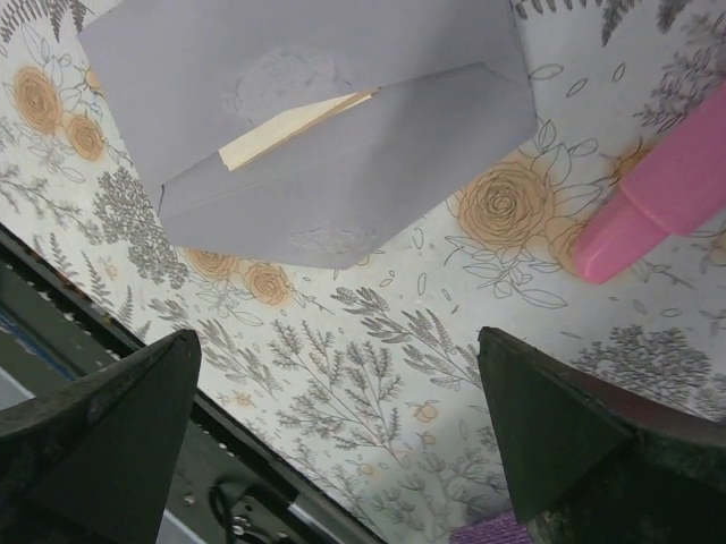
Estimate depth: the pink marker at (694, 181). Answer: 17.1 cm
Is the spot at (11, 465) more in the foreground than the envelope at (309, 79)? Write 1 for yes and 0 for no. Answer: 1
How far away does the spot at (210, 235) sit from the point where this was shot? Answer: 29.0 cm
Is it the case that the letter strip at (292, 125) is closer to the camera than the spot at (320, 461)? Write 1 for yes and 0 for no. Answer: 1
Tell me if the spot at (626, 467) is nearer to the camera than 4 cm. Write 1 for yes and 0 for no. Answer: 0
